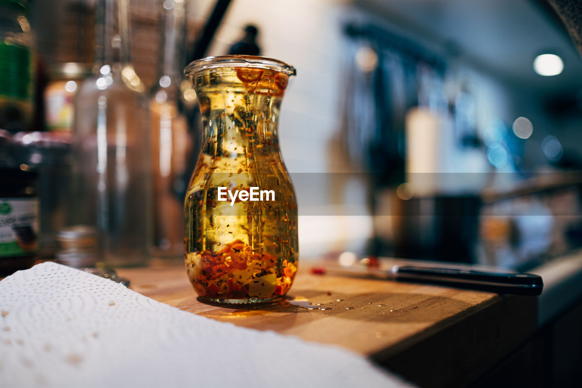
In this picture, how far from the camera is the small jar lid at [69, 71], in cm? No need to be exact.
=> Somewhere near 59 centimeters.
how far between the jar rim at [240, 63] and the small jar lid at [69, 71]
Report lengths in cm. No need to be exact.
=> My estimate is 33 centimeters.
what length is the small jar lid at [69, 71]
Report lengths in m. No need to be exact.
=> Best guess, 0.04 meters.
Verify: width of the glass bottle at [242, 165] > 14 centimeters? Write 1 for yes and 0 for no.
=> 0
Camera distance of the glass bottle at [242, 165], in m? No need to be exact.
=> Roughly 0.34 meters.
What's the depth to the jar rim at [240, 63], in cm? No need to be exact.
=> Roughly 33 centimeters from the viewpoint.
